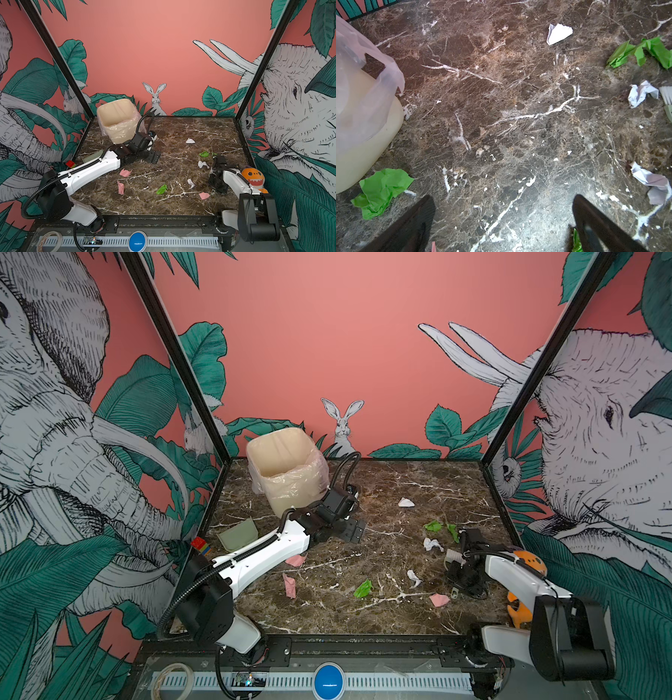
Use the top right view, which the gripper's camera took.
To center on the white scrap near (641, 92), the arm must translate right.
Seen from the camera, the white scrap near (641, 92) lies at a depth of 259 mm.
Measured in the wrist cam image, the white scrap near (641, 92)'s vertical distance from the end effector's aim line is 16 mm up.
